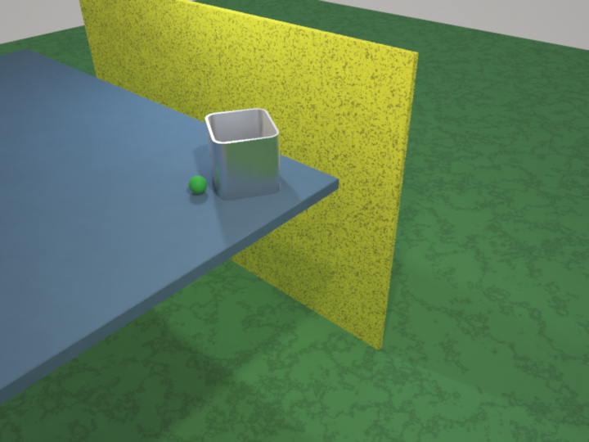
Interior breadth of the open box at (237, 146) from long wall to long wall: 5 inches
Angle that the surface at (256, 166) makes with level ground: 90 degrees
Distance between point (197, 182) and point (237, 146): 5 inches
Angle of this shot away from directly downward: 55 degrees
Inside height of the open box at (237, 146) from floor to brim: 5 inches
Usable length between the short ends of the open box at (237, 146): 6 inches
